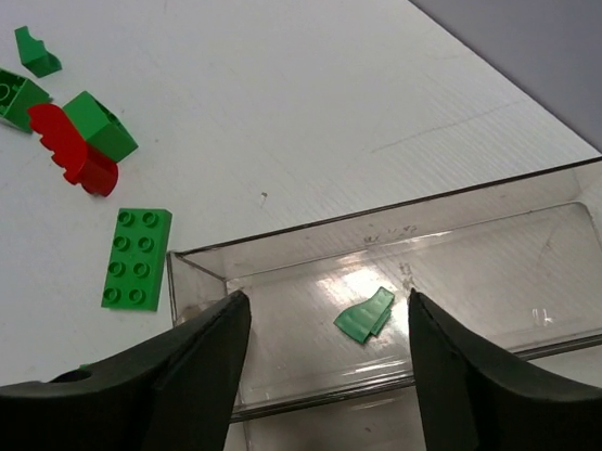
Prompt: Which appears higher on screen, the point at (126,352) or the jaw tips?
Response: The jaw tips.

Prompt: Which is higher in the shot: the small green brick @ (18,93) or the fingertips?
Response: The small green brick @ (18,93).

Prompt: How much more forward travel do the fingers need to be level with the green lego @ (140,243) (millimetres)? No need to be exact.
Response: 86 millimeters.

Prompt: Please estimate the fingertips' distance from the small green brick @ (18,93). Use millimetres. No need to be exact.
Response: 281 millimeters.

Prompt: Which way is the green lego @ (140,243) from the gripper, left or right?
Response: Left.

